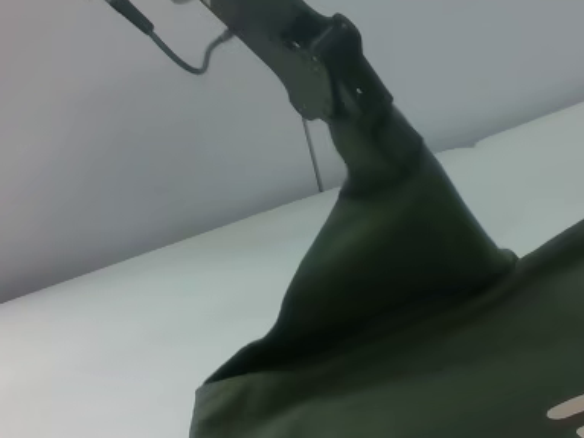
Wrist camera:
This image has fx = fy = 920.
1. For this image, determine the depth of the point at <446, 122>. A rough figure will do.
963 mm
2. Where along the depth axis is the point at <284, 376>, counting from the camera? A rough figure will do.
512 mm
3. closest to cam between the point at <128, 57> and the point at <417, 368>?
the point at <417, 368>
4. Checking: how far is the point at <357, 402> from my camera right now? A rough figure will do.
473 mm
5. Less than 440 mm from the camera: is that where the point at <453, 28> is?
no
